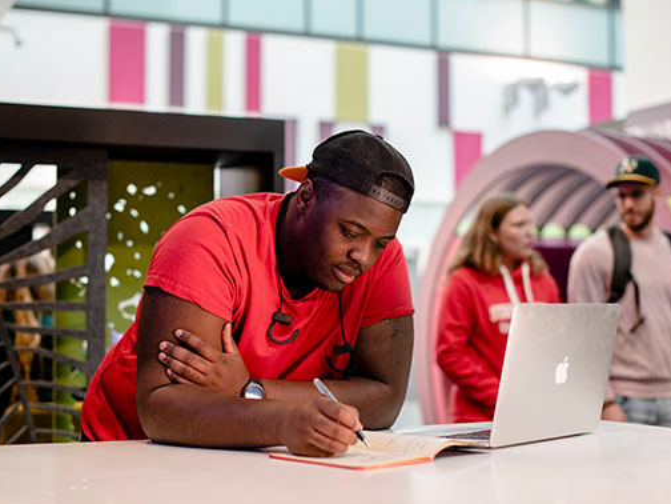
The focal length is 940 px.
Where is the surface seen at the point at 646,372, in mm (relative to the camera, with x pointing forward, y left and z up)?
(4204, -1397, -541)

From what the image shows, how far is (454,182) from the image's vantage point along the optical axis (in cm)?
1325

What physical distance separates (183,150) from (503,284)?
67.6 inches

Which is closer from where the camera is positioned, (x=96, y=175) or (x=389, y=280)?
(x=389, y=280)

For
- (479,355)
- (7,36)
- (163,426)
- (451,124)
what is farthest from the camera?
(451,124)

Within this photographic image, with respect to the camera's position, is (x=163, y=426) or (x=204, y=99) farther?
(x=204, y=99)

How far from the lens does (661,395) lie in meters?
4.23

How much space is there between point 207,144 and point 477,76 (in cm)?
1070

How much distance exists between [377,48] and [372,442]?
38.7ft

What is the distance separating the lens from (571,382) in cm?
210

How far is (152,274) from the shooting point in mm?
2027

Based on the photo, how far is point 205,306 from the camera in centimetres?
199

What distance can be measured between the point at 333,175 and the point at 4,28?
31.8 ft

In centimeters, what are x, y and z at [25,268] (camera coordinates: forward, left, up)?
(380, 125, -7)

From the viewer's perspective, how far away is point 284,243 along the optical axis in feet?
7.23

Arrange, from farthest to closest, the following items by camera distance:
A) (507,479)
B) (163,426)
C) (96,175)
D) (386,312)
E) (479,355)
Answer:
(479,355), (96,175), (386,312), (163,426), (507,479)

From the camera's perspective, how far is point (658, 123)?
770cm

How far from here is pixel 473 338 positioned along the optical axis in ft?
14.6

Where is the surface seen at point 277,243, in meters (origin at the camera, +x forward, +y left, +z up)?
(2.24, 0.14, 0.02)

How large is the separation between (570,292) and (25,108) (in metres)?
2.60

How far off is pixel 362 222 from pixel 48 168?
2162 millimetres

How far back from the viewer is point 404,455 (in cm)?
182
